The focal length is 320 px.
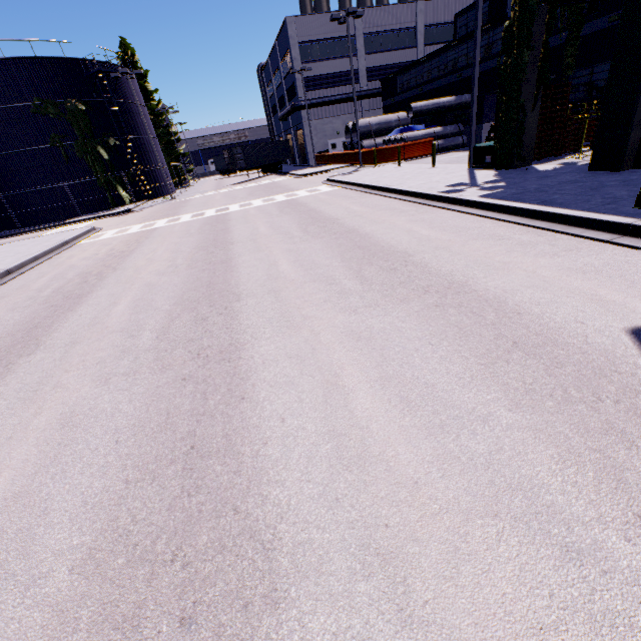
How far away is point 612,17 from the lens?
15938mm

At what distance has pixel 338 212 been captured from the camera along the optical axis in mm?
12414

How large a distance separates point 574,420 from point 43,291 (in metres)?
12.3

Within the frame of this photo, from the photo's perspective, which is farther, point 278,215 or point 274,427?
point 278,215

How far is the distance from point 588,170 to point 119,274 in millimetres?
14976

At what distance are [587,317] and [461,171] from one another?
13074 millimetres

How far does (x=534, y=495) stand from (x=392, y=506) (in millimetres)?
1001

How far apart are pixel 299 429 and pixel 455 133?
31.9m

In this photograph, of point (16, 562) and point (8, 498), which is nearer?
point (16, 562)

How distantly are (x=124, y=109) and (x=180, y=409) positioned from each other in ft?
131

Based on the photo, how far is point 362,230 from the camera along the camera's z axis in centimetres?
944

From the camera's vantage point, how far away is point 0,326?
7340 mm

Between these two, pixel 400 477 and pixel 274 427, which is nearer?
pixel 400 477

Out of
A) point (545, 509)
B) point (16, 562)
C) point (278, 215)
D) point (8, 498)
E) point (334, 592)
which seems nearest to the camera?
point (334, 592)

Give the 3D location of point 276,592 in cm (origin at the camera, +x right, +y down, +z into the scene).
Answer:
(-27, 172, 202)

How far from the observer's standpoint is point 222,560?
2238mm

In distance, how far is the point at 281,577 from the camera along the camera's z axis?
6.86ft

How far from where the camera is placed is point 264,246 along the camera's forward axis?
9.68 meters

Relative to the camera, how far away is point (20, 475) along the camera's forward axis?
3.24 metres

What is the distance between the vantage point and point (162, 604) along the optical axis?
6.78 ft

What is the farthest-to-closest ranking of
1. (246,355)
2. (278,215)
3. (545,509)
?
(278,215), (246,355), (545,509)

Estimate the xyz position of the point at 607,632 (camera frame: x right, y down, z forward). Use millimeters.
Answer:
(1469, 1597, 1641)

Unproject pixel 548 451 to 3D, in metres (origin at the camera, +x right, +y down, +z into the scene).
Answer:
(1.81, 1.04, 2.54)
